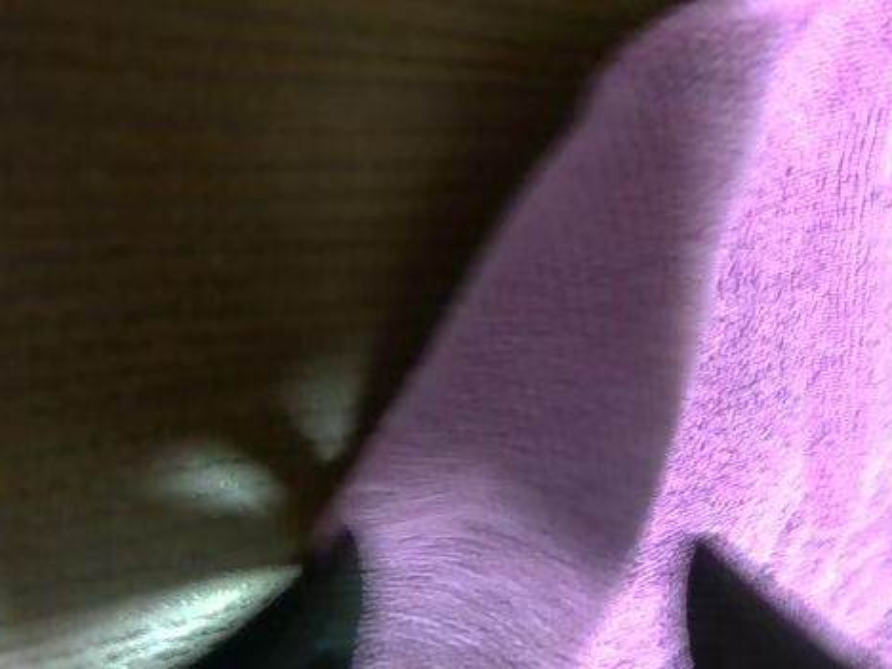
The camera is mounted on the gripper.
<question>Compute the lateral displacement of the cloth at x=769, y=364 from the center of the fingertips. Measure in cm.</question>
<answer>5.4 centimeters to the right</answer>
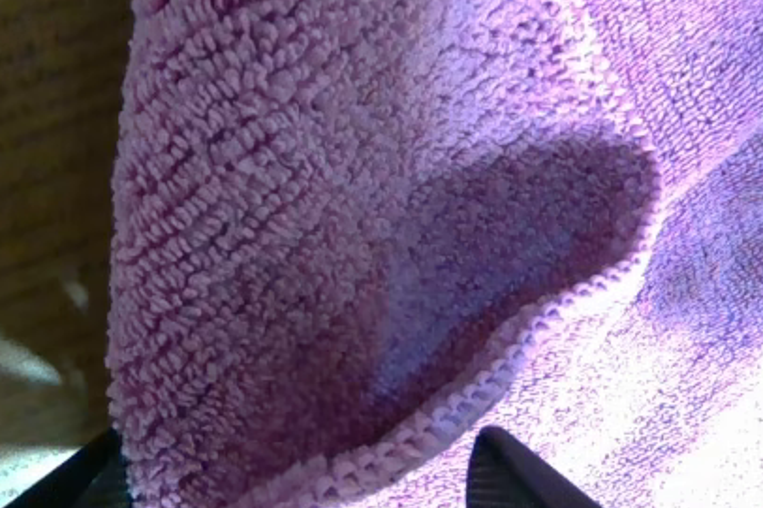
<question>Compute the lateral displacement of the cloth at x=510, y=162 from the center of the fingertips. Measure in cm.</question>
<answer>3.2 centimeters to the right</answer>
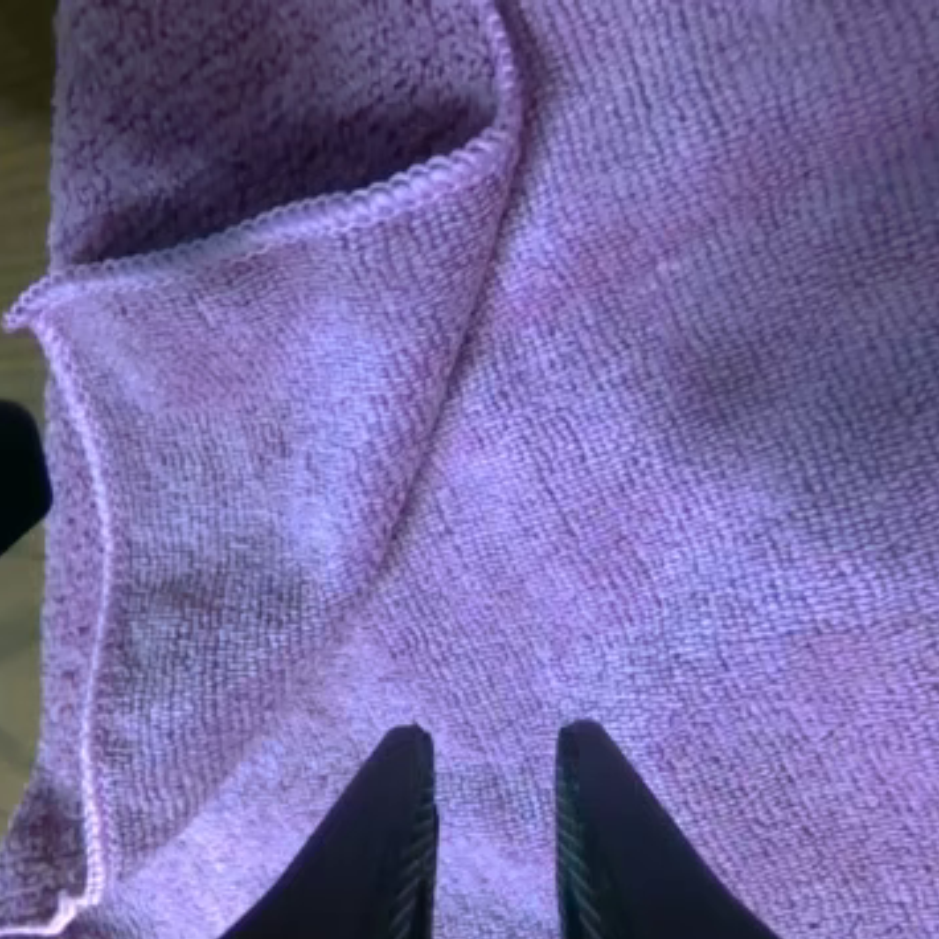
<question>Compute the lateral displacement of the cloth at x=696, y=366 from the center of the fingertips. Measure in cm.</question>
<answer>3.0 centimeters to the right</answer>
